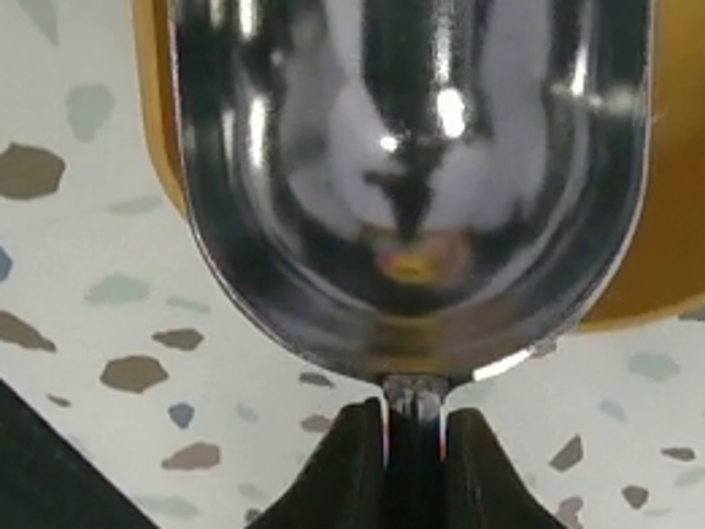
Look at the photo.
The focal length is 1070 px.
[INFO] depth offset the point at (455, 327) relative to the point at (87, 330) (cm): -13.7
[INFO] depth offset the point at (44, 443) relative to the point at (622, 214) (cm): 17.6
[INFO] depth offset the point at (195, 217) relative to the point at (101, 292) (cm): -12.5
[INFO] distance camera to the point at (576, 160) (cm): 12.8
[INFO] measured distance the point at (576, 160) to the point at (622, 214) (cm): 0.9
